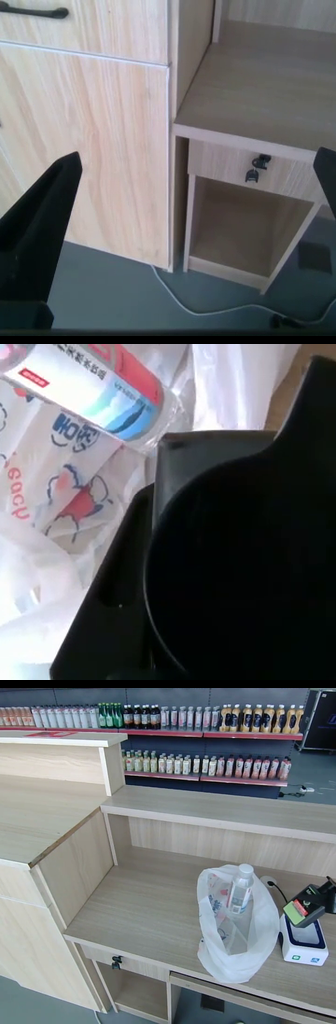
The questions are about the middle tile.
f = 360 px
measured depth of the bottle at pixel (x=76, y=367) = 208 mm.
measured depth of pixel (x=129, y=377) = 239 mm.
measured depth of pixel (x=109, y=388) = 229 mm.
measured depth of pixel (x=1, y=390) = 306 mm.
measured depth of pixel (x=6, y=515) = 305 mm.
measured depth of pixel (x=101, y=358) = 217 mm.
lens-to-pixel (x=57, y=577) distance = 327 mm.
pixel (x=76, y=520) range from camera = 352 mm.
